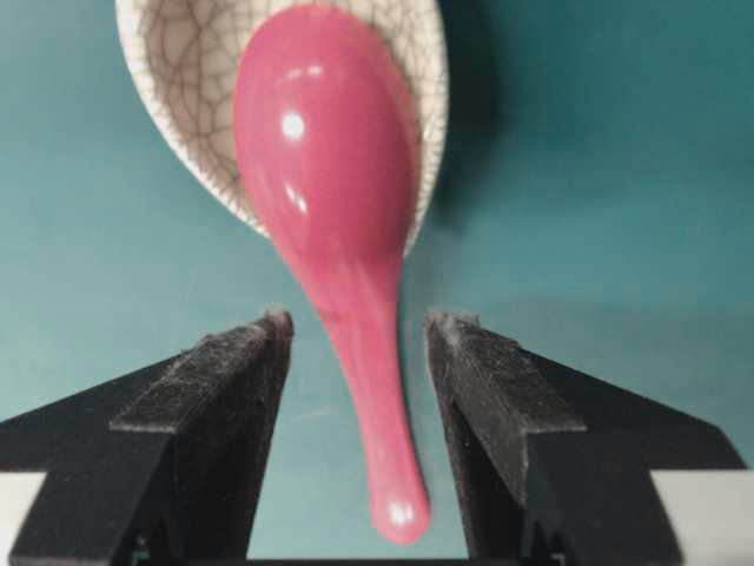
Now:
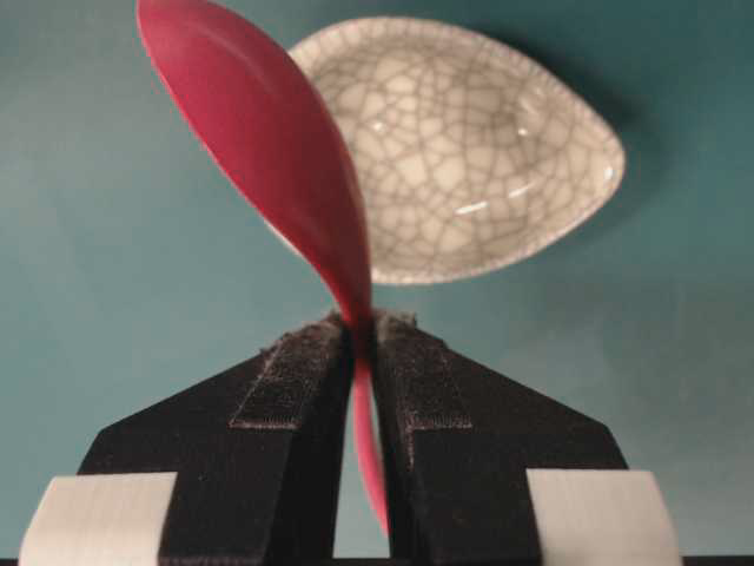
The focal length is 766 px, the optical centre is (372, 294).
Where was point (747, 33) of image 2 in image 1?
[625, 79]
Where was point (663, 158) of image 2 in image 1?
[514, 180]
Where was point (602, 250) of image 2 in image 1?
[431, 257]
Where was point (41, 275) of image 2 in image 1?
out of view
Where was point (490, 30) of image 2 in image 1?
out of view
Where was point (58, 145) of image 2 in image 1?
out of view
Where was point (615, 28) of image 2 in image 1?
[502, 33]
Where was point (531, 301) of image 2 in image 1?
hidden
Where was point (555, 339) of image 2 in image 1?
hidden
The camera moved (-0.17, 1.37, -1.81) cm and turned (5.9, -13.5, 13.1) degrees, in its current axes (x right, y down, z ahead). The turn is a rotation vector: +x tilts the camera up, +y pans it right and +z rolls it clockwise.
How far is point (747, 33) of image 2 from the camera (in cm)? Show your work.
Same point in image 1: (625, 79)
Lens distortion: small
Corrected for the turn = (625, 79) rotated by (-5.9, 13.5, -13.1) degrees = (780, 67)
Disparity in y = 67 − 33 = 34 px
Pixels from centre = 67 − 294 = -227 px
Depth = (focal length × move down − pixels from centre × move ahead) ÷ disparity = (766 × 1.37 − (-227) × (-1.81)) ÷ 34 = (1049.42 − 410.87) ÷ 34 = 638.55 ÷ 34 = 18.8 cm
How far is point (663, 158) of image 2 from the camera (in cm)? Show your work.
Same point in image 1: (514, 180)
Lens distortion: small
Corrected for the turn = (514, 180) rotated by (-5.9, 13.5, -13.1) degrees = (685, 202)
Disparity in y = 202 − 158 = 44 px
Pixels from centre = 202 − 294 = -92 px
Depth = (focal length × move down − pixels from centre × move ahead) ÷ disparity = (766 × 1.37 − (-92) × (-1.81)) ÷ 44 = (1049.42 − 166.52) ÷ 44 = 882.9 ÷ 44 = 20.1 cm
